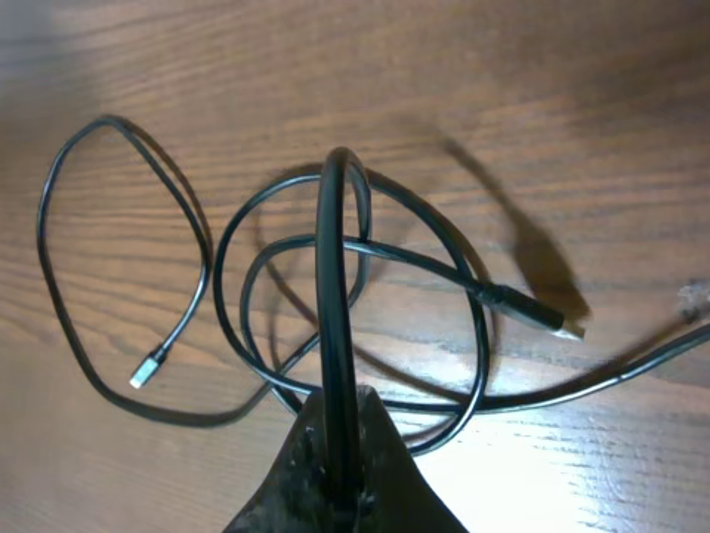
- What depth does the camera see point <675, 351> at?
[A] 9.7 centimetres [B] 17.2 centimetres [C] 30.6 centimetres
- [B] 17.2 centimetres
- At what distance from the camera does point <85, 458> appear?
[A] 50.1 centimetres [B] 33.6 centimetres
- [B] 33.6 centimetres
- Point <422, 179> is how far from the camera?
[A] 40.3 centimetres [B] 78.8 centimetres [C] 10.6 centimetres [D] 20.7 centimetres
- [D] 20.7 centimetres
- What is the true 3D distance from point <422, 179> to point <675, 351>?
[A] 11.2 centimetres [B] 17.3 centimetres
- [A] 11.2 centimetres
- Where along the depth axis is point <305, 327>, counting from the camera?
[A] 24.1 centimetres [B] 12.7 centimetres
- [A] 24.1 centimetres
